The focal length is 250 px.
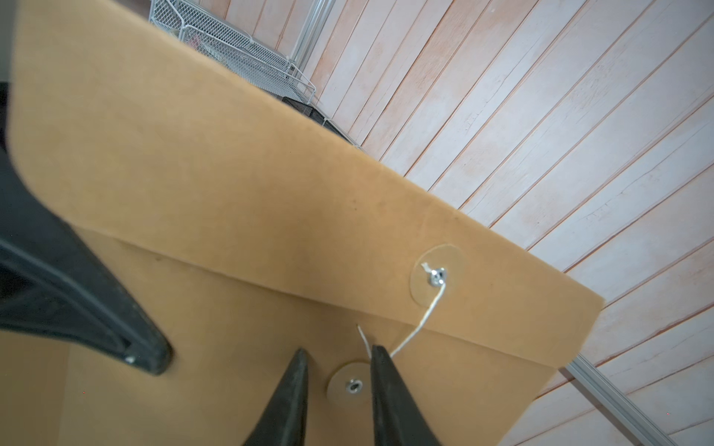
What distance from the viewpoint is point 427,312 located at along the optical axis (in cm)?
9.9

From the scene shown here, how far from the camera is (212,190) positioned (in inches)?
2.54

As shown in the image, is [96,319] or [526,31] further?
[526,31]

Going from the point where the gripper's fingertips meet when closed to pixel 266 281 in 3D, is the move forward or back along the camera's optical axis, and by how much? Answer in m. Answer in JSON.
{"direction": "back", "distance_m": 0.017}

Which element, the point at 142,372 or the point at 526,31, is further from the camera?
the point at 526,31

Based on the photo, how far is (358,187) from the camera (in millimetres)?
76

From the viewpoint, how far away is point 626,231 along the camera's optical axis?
0.428 m

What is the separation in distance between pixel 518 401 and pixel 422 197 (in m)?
0.143

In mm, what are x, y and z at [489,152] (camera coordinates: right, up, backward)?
(314, 134, -529)

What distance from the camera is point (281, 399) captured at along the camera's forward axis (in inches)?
2.71

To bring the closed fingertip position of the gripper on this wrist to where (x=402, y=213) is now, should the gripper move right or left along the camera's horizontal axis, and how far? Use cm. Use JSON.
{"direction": "right", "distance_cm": 1.9}

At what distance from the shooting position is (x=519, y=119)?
0.498m

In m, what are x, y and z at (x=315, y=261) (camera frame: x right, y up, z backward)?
(-0.009, -0.012, -0.080)

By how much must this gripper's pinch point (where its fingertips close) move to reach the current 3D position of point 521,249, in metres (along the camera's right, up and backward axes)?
(0.076, 0.039, -0.011)

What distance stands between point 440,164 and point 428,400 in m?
0.540

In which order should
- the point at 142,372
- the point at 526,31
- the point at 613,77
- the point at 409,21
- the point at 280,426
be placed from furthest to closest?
the point at 409,21 → the point at 526,31 → the point at 613,77 → the point at 142,372 → the point at 280,426

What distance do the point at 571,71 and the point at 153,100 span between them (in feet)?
2.123

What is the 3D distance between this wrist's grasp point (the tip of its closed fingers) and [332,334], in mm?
10

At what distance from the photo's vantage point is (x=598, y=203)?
446 millimetres

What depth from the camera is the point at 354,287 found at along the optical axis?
8.7 centimetres

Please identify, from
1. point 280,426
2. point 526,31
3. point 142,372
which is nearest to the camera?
point 280,426

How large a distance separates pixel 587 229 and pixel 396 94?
0.467 m

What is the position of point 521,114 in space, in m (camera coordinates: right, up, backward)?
(0.358, 0.195, -0.495)

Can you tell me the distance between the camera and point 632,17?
0.407 metres

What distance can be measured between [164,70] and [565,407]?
0.735 meters

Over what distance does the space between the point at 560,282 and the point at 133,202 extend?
0.168 metres
